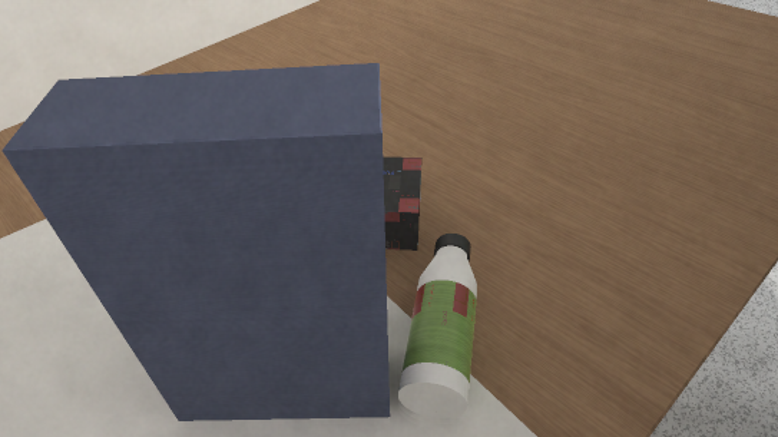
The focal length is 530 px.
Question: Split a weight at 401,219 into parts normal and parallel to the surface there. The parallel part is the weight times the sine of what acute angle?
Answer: 89 degrees

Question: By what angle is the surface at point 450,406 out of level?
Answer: 90 degrees

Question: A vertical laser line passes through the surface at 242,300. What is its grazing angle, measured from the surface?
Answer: 0 degrees

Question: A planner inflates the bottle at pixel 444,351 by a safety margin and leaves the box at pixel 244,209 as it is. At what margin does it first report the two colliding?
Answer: 0.6 cm

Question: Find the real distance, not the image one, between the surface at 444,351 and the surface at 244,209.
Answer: 18.3 cm

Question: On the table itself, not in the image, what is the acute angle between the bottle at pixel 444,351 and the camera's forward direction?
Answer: 11 degrees

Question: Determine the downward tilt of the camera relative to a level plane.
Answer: 42 degrees

